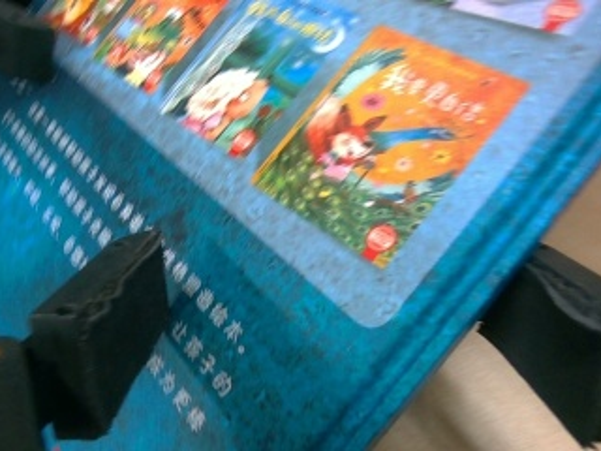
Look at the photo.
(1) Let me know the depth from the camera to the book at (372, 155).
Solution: 8.5 cm.
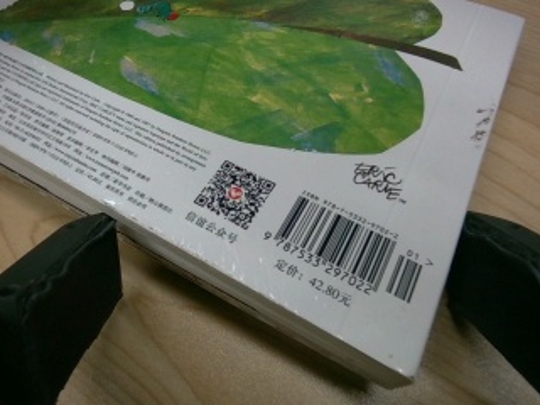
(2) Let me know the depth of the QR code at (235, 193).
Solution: 8.2 cm.
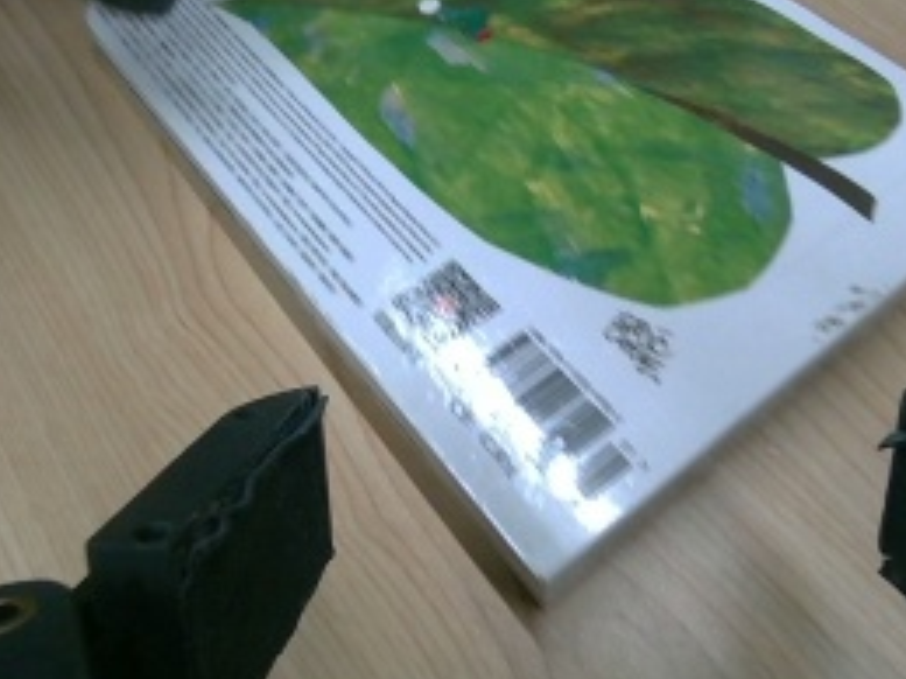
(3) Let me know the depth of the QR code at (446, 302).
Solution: 13.9 cm.
